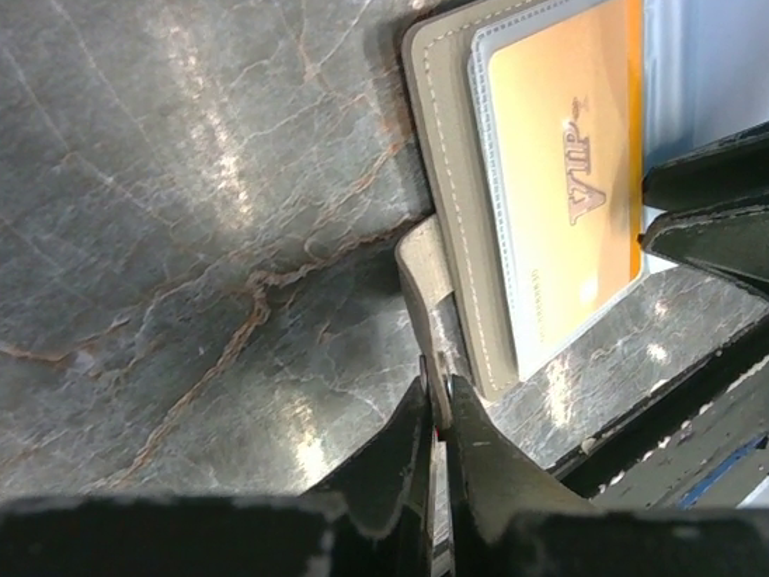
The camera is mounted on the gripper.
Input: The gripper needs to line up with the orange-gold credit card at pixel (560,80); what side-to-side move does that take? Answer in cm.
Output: right by 2.9 cm
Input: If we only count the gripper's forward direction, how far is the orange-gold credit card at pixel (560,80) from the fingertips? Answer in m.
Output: about 0.053 m
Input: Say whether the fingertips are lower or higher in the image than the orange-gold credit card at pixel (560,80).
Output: lower
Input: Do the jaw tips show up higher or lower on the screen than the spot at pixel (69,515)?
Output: higher
